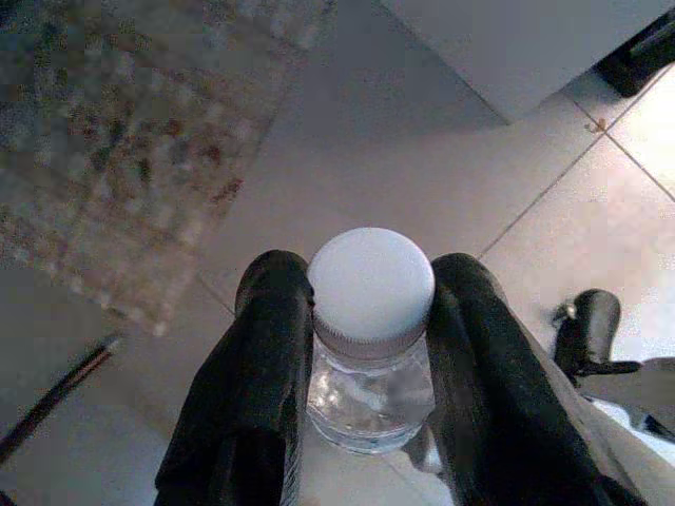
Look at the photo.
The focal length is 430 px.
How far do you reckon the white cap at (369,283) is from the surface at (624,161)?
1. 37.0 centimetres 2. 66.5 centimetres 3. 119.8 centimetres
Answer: 2
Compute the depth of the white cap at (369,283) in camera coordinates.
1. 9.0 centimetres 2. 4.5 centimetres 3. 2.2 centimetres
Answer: 1
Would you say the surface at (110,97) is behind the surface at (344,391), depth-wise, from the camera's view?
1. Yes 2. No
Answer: 1
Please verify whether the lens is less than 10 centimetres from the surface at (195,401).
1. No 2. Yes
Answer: 2
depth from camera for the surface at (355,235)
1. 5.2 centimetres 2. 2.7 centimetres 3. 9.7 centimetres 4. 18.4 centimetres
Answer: 3
